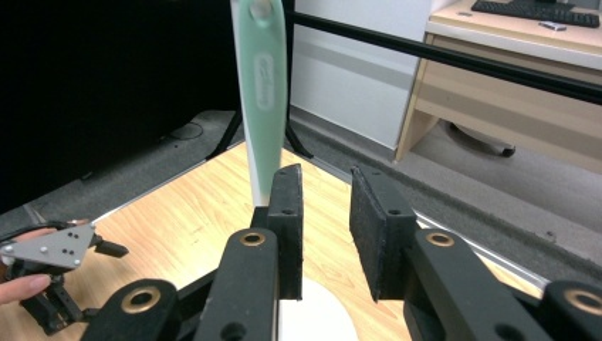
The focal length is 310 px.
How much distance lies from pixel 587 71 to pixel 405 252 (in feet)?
4.32

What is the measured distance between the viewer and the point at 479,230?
1316mm

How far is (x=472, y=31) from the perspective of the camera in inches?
44.61

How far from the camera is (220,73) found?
1813 millimetres

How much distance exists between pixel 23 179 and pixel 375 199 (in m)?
1.62

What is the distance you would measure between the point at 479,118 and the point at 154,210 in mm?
1295

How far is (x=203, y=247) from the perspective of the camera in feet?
1.69

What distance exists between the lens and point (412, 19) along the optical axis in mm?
1242

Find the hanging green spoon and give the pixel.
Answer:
[260,91]

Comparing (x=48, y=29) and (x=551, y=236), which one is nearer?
(x=48, y=29)

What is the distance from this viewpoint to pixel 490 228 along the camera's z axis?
52.35 inches

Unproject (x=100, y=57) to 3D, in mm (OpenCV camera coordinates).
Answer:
(-820, -461, 1253)

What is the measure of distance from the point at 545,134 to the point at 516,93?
0.19m

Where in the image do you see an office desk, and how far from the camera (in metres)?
(509, 98), 1.192 metres

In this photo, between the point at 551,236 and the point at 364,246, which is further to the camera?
the point at 551,236

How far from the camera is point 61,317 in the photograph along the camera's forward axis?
0.36m

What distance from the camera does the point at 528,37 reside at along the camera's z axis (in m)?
1.05

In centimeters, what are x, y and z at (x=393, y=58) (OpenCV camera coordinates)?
(42.1, -50.1, 138.6)

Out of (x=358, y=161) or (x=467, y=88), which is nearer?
(x=467, y=88)
